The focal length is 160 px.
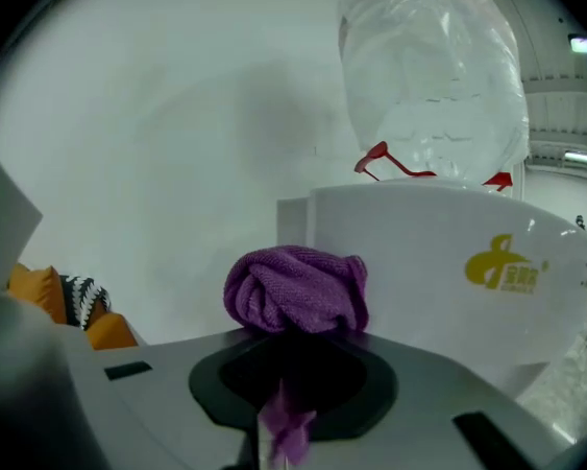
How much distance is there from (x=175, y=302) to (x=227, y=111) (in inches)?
20.02

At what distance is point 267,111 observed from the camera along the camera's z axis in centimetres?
32.5

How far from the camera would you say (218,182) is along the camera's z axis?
1.097ft

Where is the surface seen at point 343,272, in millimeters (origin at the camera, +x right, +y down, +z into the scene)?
(33, 24, 99)

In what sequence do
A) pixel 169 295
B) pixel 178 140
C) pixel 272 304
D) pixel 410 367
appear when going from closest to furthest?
pixel 410 367 < pixel 272 304 < pixel 178 140 < pixel 169 295

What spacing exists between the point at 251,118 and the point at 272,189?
0.584ft

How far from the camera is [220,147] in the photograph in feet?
1.052

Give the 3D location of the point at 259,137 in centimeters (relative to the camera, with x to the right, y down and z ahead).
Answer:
(-8.0, -22.5, 33.3)

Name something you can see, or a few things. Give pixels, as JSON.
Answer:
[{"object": "white water dispenser", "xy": [457, 284]}, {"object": "bunched purple cloth", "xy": [298, 288]}, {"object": "upturned clear bottle", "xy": [430, 74]}]

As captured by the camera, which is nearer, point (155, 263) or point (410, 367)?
point (410, 367)

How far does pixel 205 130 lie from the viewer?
11.99 inches

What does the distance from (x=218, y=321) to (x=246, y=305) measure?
41.2 cm

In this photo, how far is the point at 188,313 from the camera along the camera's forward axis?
378 millimetres

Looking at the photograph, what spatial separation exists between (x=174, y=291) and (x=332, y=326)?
450mm

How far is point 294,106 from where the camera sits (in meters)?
0.333

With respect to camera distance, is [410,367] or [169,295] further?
[169,295]

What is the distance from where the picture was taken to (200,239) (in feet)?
1.149

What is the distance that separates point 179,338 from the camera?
387 mm
